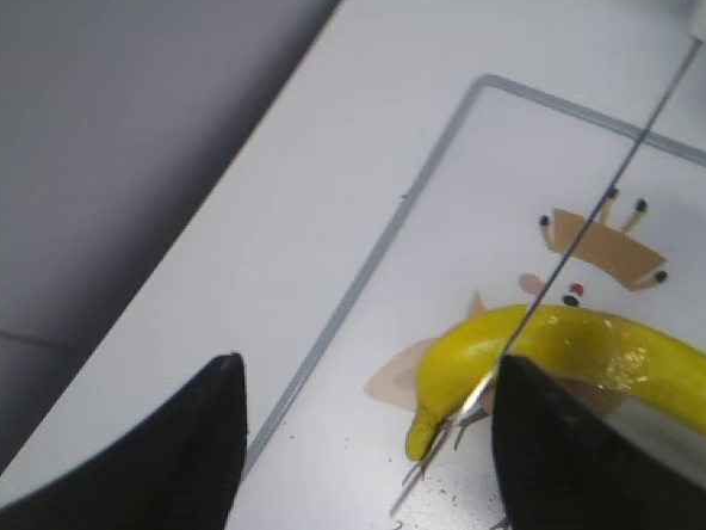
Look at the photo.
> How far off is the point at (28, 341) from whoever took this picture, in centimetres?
39.7 centimetres.
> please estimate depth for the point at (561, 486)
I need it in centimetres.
8.6 centimetres.
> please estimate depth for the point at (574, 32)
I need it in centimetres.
35.8 centimetres.
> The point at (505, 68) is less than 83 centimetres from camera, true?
Yes.
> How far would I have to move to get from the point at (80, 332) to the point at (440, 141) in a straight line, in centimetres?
28.6 centimetres.
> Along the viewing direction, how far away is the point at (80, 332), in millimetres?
425 millimetres.
